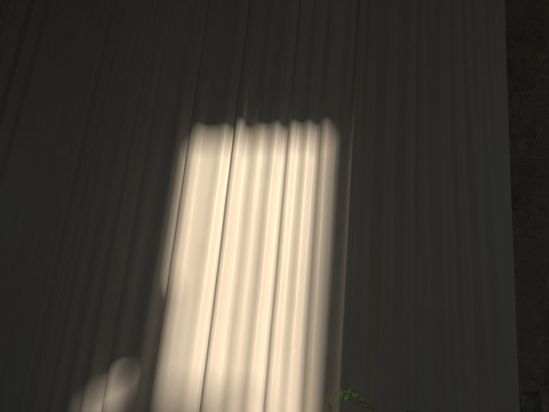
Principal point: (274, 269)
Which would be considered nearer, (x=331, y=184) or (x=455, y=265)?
(x=455, y=265)

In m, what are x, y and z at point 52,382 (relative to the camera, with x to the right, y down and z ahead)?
(-2.49, 1.26, 5.30)

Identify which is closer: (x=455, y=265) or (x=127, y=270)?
(x=455, y=265)

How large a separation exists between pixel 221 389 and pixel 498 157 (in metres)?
3.74

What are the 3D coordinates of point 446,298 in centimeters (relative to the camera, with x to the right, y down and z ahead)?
(167, 28, 459)

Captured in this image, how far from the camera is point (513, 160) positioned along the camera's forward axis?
16.4ft

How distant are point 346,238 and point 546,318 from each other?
2067 mm

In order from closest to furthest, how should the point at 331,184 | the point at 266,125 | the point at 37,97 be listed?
1. the point at 331,184
2. the point at 266,125
3. the point at 37,97

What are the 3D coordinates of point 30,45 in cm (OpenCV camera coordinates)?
(-346, -318, 669)

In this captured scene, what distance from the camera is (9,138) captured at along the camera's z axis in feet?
20.8

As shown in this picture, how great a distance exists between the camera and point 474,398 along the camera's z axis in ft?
14.3

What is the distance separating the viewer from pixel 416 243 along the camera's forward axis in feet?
15.7

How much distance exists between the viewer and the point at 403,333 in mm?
4580

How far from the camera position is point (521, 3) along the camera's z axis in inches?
214

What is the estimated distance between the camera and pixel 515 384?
4.32 meters

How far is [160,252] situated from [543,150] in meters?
4.29

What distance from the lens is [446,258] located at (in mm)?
4687

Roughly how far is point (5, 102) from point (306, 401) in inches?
230

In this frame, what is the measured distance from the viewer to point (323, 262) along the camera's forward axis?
196 inches

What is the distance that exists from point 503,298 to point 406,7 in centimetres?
357

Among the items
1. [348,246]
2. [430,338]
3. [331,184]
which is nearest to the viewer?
[430,338]

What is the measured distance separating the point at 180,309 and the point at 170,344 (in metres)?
0.39

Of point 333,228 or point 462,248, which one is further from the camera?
point 333,228
